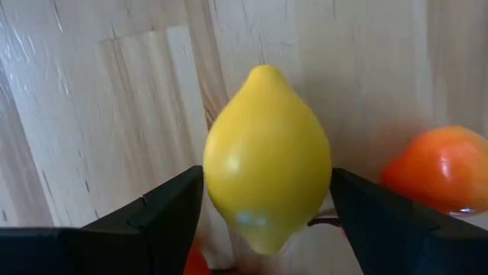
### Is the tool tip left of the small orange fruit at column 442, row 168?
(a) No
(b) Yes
(b) Yes

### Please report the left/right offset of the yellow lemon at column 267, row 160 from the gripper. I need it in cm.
0.3 centimetres left

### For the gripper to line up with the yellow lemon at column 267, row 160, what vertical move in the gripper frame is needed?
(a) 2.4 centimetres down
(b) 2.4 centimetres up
(b) 2.4 centimetres up

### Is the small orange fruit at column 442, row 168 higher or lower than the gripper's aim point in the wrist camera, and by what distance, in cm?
1.7 centimetres up

